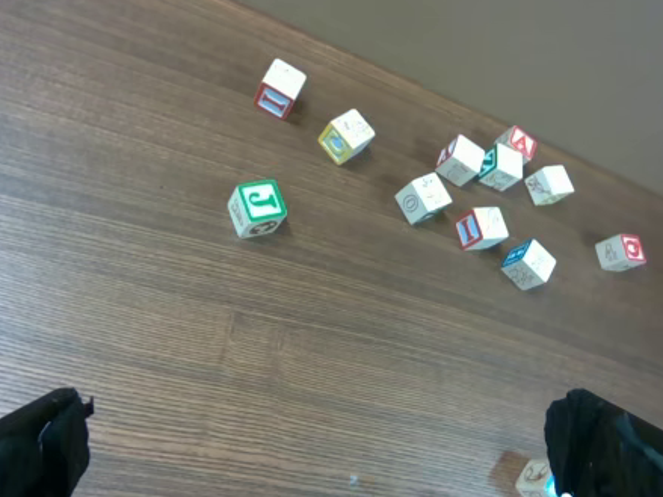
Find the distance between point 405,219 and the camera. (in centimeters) The z-distance from the camera to point 405,219 is 42.8 centimetres.
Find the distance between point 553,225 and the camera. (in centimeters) The z-distance from the camera to point 553,225 is 50.4 centimetres.
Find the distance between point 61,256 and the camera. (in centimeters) The z-distance from the camera to point 61,256 is 30.5 centimetres.
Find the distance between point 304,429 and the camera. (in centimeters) The z-distance from the camera to point 304,429 is 32.7 centimetres.
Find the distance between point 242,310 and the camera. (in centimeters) The z-distance from the camera to point 242,310 is 34.0 centimetres.
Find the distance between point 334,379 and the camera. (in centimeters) The z-distance from the camera to point 334,379 is 34.8 centimetres.
